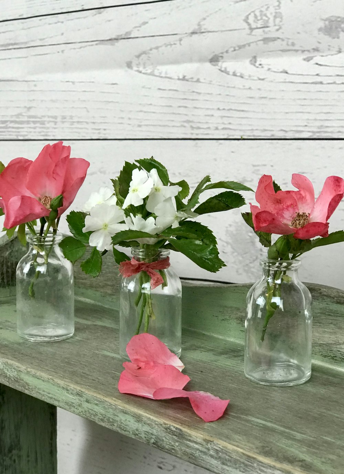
What size is the white flower cluster along its longest edge? No need to be exact.
Physically, the white flower cluster is about 3 inches in length.

Is the breadth of the clear glass bottle vase at (278,327) smaller than 5 inches?
Yes

What does the clear glass bottle vase at (278,327) measure lengthwise? No need to be exact.
At its longest, the clear glass bottle vase at (278,327) measures roughly 4 inches.

